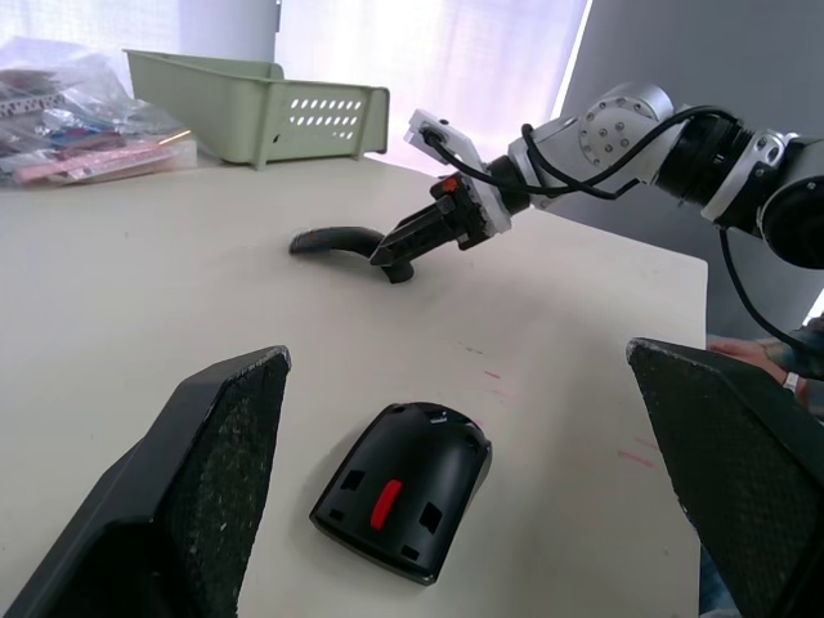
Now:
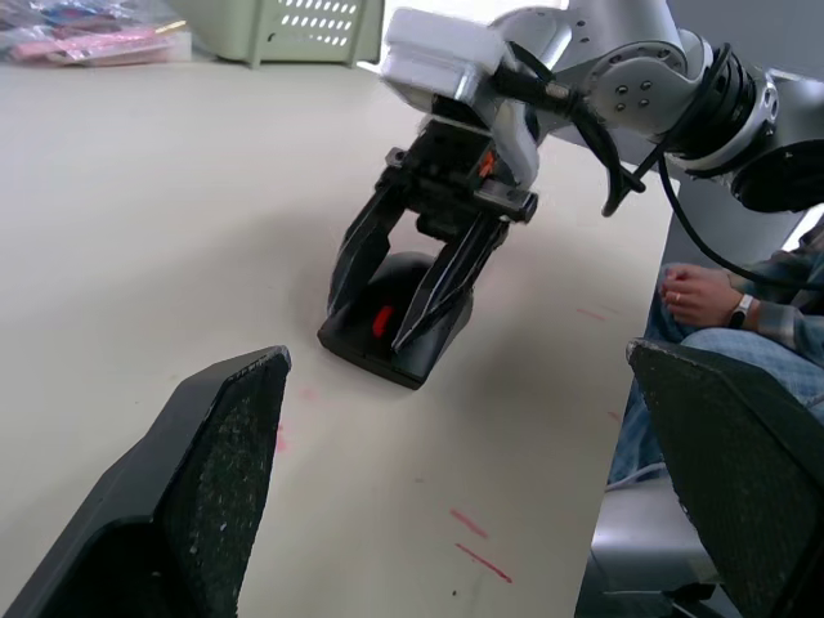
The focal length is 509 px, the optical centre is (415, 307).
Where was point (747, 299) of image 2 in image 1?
[793, 377]
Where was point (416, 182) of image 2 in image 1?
moved
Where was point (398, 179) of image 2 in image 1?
moved
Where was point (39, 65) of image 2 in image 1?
[40, 186]
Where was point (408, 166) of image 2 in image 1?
moved
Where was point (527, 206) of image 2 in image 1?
moved
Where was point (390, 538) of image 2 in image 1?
out of view
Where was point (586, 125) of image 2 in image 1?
moved
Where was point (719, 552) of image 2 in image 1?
on the gripper
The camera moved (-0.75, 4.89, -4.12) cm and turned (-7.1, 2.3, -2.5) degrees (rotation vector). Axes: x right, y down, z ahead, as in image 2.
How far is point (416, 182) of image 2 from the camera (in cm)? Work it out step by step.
In image 1: it moved, so can't triangulate
Depth by eye ≈ 24.7 cm
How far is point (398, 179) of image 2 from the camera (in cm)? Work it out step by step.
In image 1: it moved, so can't triangulate
Depth by eye ≈ 25.1 cm
